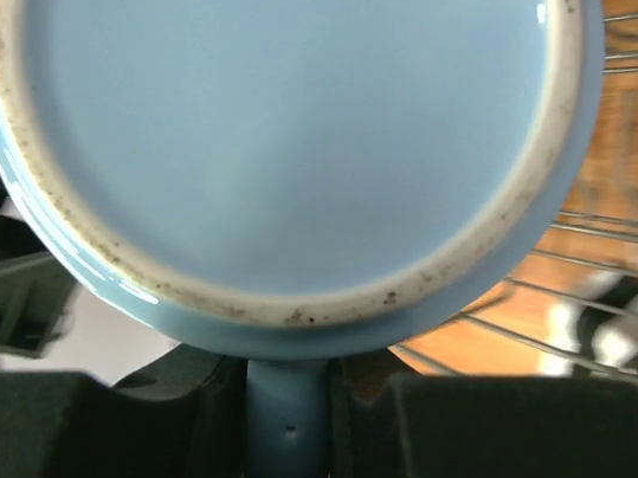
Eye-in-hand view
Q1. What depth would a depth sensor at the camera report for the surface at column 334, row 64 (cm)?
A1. 7.2 centimeters

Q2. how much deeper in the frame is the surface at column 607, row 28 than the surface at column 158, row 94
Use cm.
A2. 22.1 centimeters

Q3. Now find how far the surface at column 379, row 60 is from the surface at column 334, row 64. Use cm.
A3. 0.7 centimeters

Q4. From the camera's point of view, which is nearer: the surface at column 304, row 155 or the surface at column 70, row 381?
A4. the surface at column 70, row 381

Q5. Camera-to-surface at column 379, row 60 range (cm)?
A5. 7.1 centimeters

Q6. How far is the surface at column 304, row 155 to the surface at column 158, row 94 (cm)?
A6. 2.5 centimeters

